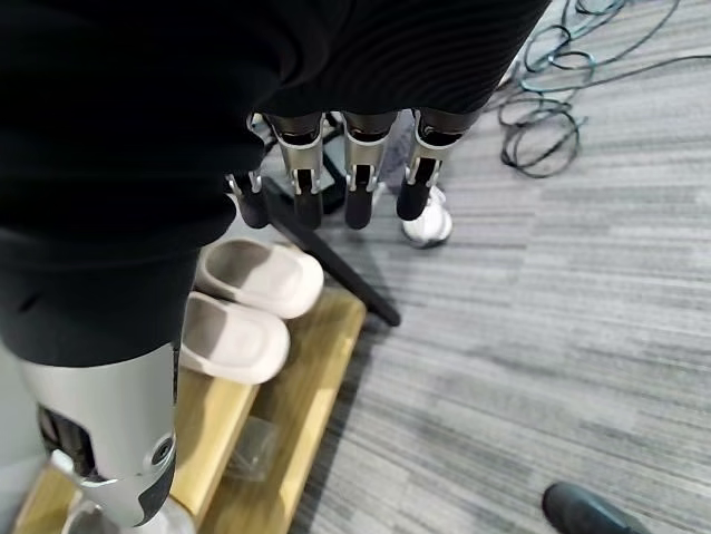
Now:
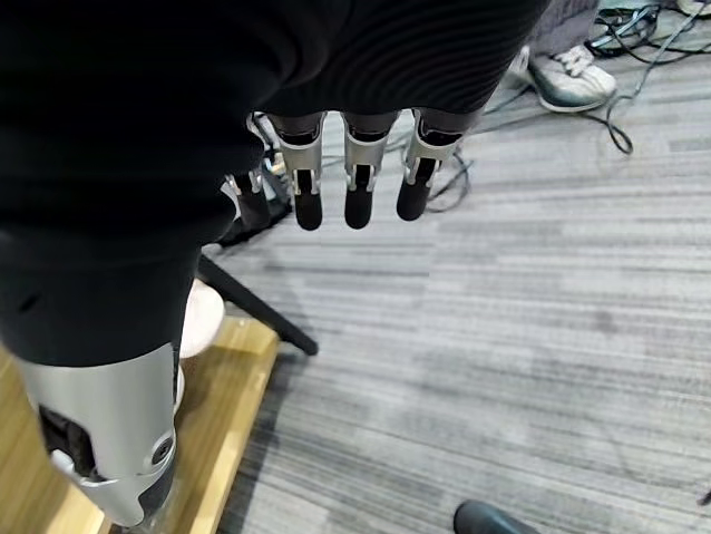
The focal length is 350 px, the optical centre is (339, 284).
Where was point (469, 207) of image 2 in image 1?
[579, 172]
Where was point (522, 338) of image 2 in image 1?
[636, 319]
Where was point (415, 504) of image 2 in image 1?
[500, 478]
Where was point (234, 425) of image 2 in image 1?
[323, 384]
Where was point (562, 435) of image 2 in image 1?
[677, 426]
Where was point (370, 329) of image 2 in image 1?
[457, 302]
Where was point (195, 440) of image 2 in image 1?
[290, 393]
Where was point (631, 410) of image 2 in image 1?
out of view
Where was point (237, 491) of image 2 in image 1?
[325, 444]
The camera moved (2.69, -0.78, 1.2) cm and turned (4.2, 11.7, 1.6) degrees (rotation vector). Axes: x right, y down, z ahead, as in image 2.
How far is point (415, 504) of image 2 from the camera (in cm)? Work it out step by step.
Match in image 1: (500, 478)
Lens distortion: small
Without the rotation = (500, 478) rotated by (-4.2, -11.7, -1.6) degrees = (430, 494)
Shift in x = 430 - 415 = 15 px
Pixels from centre = 430 - 339 = 91 px
Depth = (focal length * move right - pixels from centre * move ahead) / shift = (350 * 2.69 - 91 * 1.2) / 15 = (941.5 - 109.2) / 15 = 832.3 / 15 = 55.5 cm
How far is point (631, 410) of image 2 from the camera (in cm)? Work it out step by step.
Match in image 1: out of view, so can't triangulate
Depth ≈ 50.8 cm
